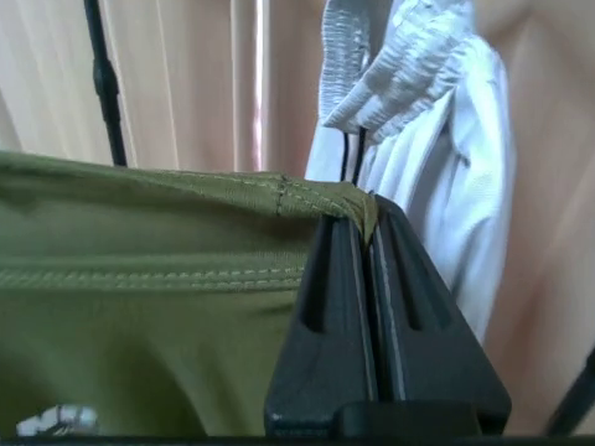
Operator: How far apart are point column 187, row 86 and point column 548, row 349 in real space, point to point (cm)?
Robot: 63
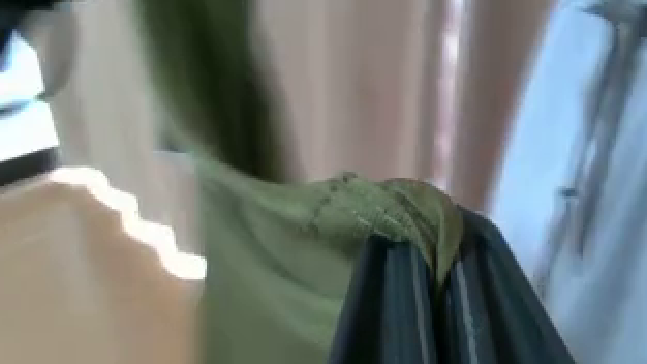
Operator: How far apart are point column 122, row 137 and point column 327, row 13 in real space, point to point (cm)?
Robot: 66
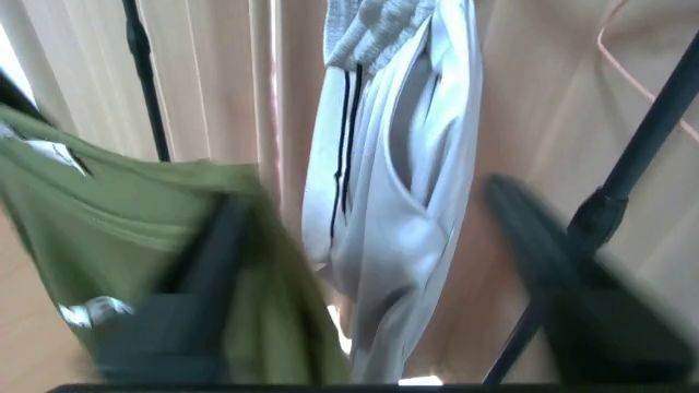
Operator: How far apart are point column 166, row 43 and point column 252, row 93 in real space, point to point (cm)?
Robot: 25
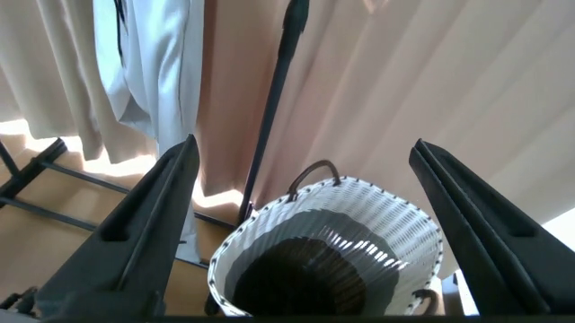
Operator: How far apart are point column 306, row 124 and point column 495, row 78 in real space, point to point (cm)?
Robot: 43
